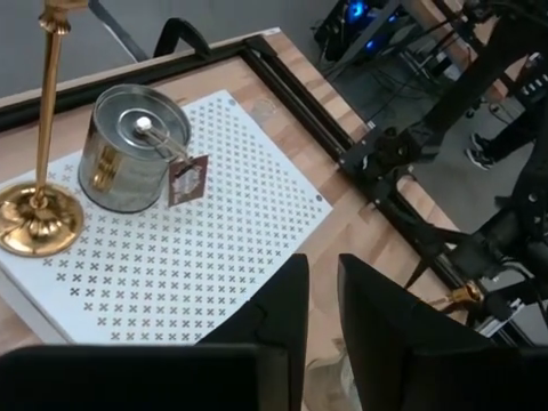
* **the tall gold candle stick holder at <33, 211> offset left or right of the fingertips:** left 21.5 cm
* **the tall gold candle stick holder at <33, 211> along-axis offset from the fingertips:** 17.5 cm
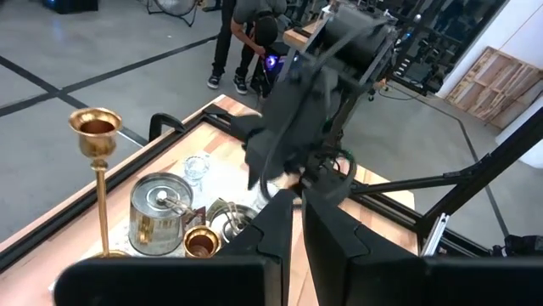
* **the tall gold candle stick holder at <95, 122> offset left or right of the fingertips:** left 14.3 cm
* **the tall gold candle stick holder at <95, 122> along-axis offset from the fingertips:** 10.2 cm
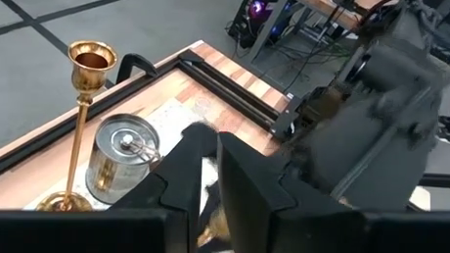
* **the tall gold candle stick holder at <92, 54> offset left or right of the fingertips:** left 7.4 cm
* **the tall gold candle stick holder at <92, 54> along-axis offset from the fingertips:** 12.4 cm
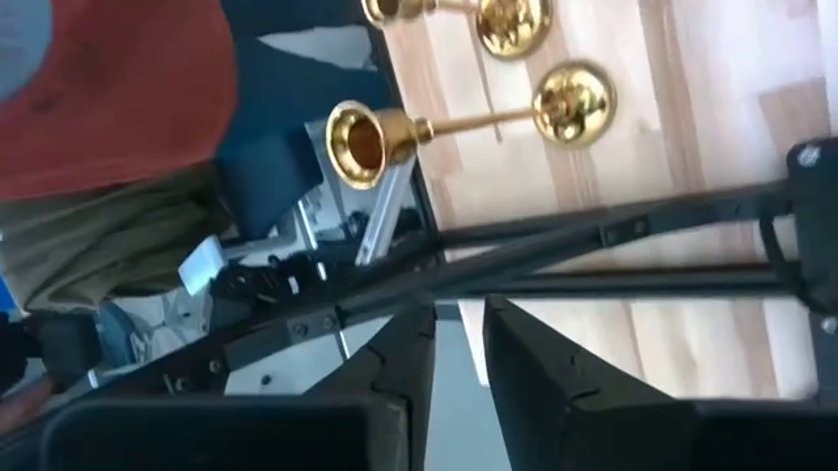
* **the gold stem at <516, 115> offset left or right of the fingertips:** right 7.0 cm
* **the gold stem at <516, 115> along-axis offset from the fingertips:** 27.6 cm
